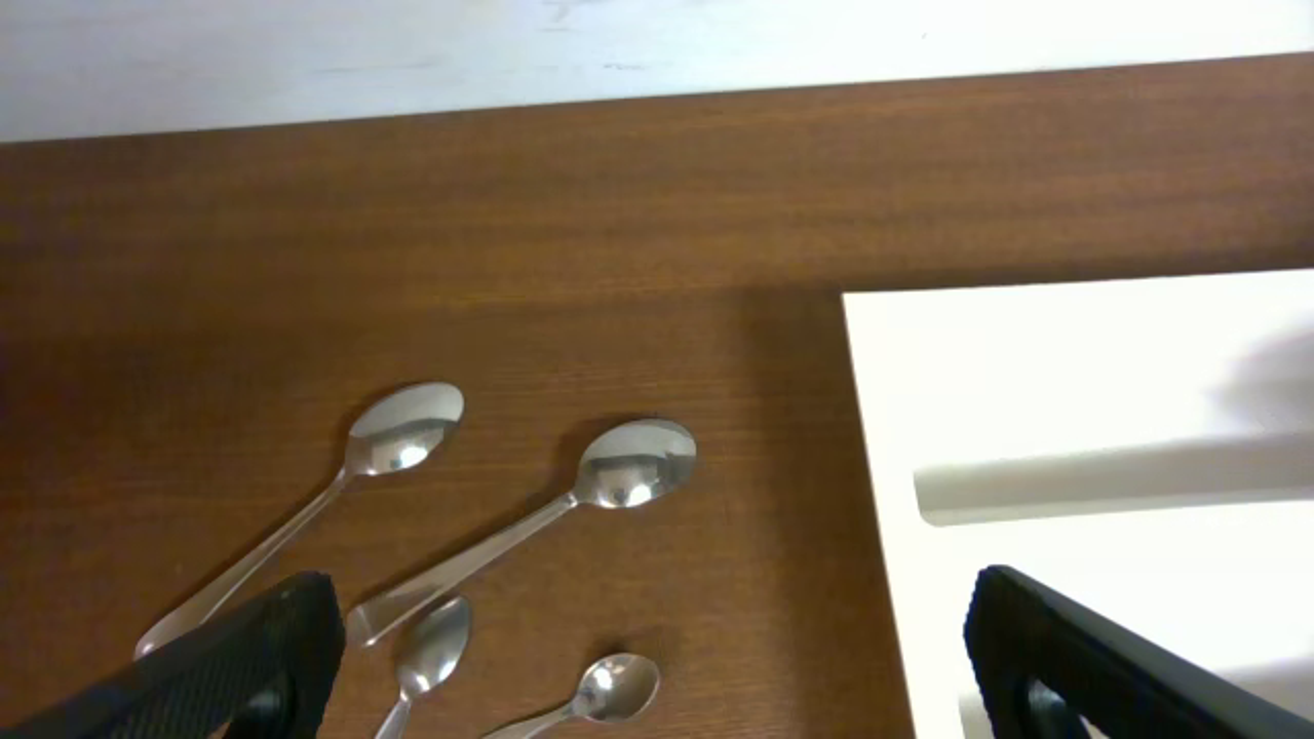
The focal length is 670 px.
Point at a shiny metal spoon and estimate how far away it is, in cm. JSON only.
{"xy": [440, 637], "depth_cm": 30.7}
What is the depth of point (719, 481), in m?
0.339
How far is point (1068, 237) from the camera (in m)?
0.396
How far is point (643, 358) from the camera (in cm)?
36.7
